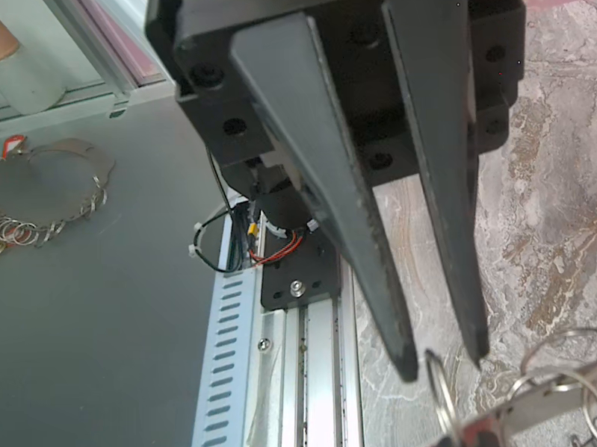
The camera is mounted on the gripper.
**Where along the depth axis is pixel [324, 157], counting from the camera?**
11.4 cm

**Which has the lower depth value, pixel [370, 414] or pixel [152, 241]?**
pixel [370, 414]

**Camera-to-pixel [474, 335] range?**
9.8 cm

